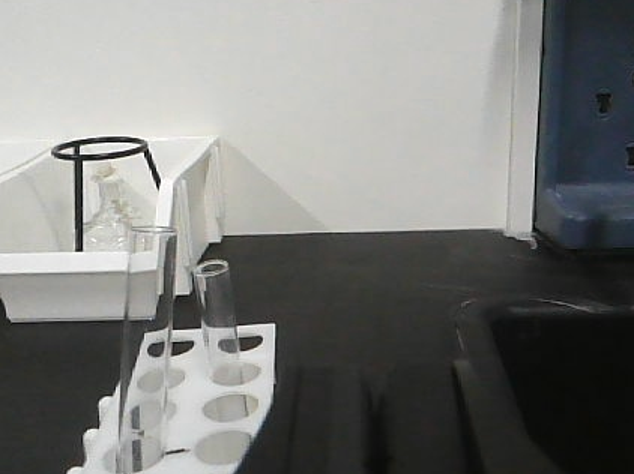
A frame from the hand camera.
Operator: Is the spot at pixel (21, 350) located more distant from the camera compared to the spot at pixel (630, 23)?
A. Yes
B. No
Robot: B
Operator: distance from camera to the spot at pixel (69, 96)?
A. 136 centimeters
B. 80 centimeters
C. 229 centimeters
D. 388 centimeters
Robot: B
Operator: What distance is the spot at pixel (125, 83) from the camera at?
A. 193 centimeters
B. 124 centimeters
C. 51 centimeters
D. 79 centimeters
Robot: D
Operator: Give the 3D distance separating the spot at pixel (125, 83) and the spot at pixel (573, 273).
A. 49 centimeters
B. 98 centimeters
Robot: A
